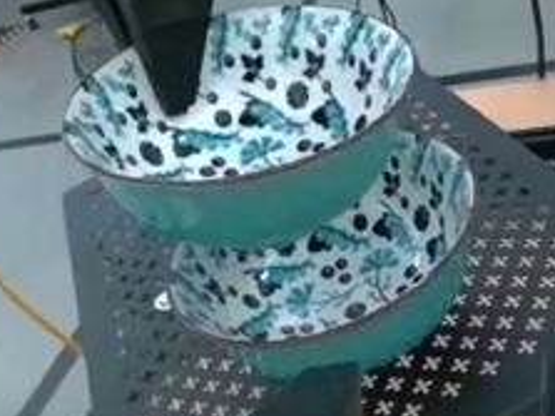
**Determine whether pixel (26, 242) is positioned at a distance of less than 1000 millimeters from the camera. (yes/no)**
no

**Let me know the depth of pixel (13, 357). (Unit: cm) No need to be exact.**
The depth is 225 centimeters.

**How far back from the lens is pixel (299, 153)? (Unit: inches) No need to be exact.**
About 13 inches from the camera.

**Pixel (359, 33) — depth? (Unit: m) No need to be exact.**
0.31 meters, roughly.

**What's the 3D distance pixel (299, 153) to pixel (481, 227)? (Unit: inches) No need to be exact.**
Just about 3 inches.

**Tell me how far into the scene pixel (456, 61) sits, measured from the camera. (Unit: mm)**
About 2658 millimeters from the camera.

